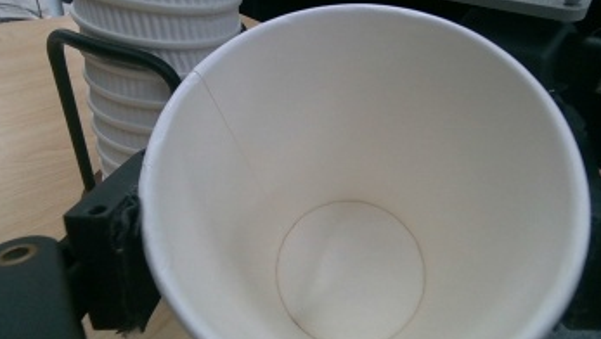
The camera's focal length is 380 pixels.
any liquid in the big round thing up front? No, it's empty.
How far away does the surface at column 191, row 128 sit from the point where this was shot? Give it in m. About 0.085 m.
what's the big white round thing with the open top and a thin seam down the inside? a paper cup
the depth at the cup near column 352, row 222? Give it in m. Depth: 0.144 m.
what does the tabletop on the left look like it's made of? light wood or wood laminate
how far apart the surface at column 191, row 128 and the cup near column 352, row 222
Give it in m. The distance is about 0.080 m.
